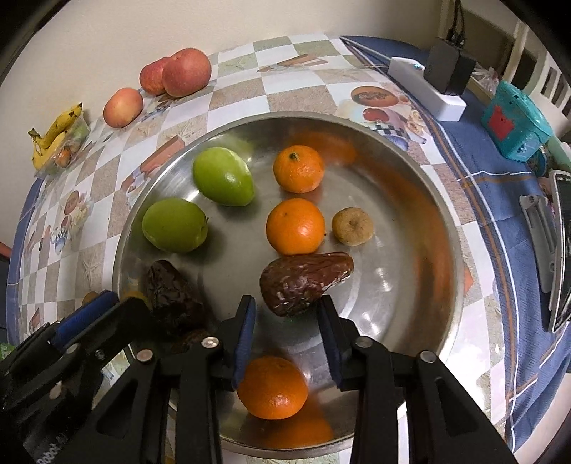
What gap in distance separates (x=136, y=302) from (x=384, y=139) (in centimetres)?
18.1

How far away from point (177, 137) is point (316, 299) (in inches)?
8.42

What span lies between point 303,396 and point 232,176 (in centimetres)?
14.0

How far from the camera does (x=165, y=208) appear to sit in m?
0.132

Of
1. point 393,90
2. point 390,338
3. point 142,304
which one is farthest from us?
point 393,90

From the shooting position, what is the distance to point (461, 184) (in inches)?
5.56

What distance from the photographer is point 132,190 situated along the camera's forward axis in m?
0.190

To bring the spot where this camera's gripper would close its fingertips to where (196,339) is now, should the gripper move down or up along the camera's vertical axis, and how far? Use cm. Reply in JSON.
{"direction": "down", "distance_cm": 1.9}

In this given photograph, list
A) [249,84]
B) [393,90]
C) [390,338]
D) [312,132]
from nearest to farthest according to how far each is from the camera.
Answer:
[390,338]
[312,132]
[393,90]
[249,84]

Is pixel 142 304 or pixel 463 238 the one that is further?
pixel 463 238

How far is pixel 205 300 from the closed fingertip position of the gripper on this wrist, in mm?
58

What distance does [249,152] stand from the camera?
0.549ft

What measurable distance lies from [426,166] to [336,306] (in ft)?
0.467

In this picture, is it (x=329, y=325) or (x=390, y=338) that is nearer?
(x=329, y=325)

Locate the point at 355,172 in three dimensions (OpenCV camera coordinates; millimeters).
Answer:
(53, -54, 152)

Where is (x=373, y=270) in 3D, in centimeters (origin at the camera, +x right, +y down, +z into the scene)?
(5.8, 1.7, 13.4)

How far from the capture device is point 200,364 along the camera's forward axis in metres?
0.065

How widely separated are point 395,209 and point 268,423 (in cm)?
16.2

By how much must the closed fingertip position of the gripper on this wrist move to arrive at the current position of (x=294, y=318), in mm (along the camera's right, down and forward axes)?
(5, 10, 4)

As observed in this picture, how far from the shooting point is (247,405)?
92mm

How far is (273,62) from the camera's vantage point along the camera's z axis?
0.808 feet

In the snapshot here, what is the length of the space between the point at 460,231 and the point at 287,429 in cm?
18.3

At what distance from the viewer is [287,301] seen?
0.110 meters

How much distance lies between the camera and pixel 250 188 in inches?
5.89

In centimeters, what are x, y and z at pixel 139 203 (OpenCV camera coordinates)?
(-11.4, -3.2, 14.2)

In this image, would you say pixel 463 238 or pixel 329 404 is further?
pixel 463 238

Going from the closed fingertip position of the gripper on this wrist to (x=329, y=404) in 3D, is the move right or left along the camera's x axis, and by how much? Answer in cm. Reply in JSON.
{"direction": "right", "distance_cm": 2.6}
